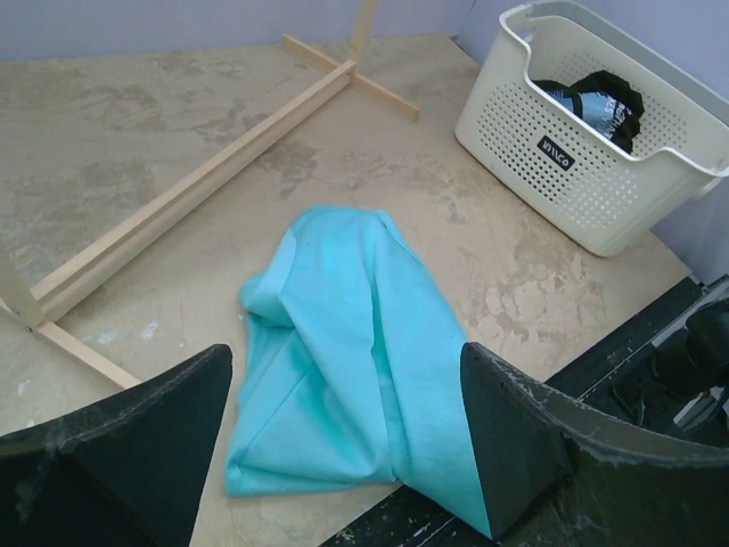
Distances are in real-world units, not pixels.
The spot at pixel 99,263 lies at a distance from the spot at pixel 336,211 of about 25.8 centimeters.
Relative to the camera, the spot at pixel 99,263 sits at a depth of 42.6 centimeters.
Between the spot at pixel 510,149 and the spot at pixel 574,377, the lens is nearest to the spot at pixel 574,377.
Seen from the camera, of the spot at pixel 124,282 and the spot at pixel 336,211 the further one is the spot at pixel 336,211.
Relative to the camera, the spot at pixel 41,521 sits at a depth of 6.1 centimeters.
The spot at pixel 42,162 and the spot at pixel 574,377 sit about 68.4 centimeters from each other.
The distance separating the spot at pixel 41,521 and the spot at pixel 124,282 is roughly 44.4 centimeters.
The spot at pixel 42,162 appears at a camera distance of 50.7 centimeters.
